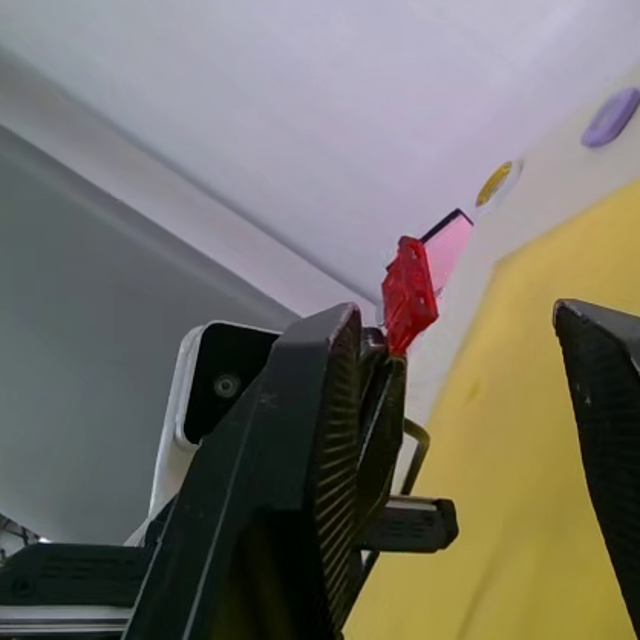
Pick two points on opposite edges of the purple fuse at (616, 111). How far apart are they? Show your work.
Physical span ≈ 7.4 cm
Opposite edges: (590, 147), (635, 87)
Span in pixels = √((635 - 590)² + (147 - 87)²) = 75 px
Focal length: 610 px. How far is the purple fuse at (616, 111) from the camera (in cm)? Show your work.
Distance from the camera = focal length × physical span / span in pixels = 610 × 7.4 / 75 = 60.2 cm
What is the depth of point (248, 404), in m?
0.068
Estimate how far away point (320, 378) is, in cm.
7.1
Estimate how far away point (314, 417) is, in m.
0.066
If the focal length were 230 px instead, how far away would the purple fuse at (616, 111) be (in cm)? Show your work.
Distance from the camera = focal length × physical span / span in pixels = 230 × 7.4 / 75 = 22.7 cm
